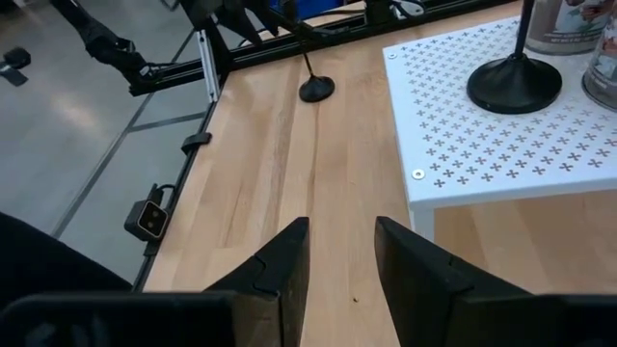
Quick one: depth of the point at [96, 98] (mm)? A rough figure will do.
It's roughly 3152 millimeters from the lens.
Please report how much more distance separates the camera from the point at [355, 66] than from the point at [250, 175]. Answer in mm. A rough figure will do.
The gap is 106 millimeters.
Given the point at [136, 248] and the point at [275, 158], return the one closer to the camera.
That's the point at [275, 158].
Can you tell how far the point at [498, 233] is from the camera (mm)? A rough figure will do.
Somewhere near 333 millimeters.
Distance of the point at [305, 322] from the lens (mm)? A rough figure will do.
Approximately 337 millimeters.
